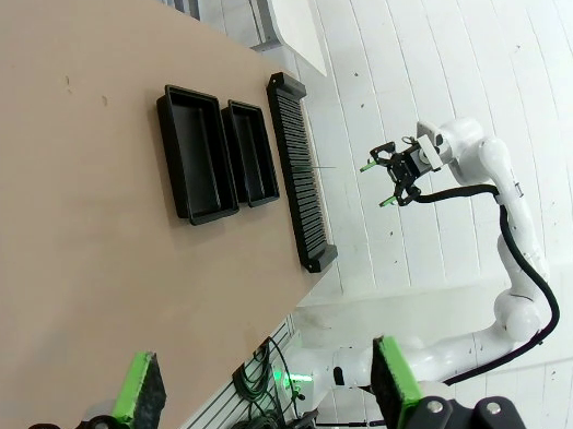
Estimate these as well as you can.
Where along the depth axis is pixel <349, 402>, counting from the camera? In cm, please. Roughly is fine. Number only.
216
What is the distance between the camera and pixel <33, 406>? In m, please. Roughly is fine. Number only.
0.26
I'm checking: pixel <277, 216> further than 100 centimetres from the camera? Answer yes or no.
No
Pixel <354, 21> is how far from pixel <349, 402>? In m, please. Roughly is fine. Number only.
2.16
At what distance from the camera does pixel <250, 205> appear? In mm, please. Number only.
664
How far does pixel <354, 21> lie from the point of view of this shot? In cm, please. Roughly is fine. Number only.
192
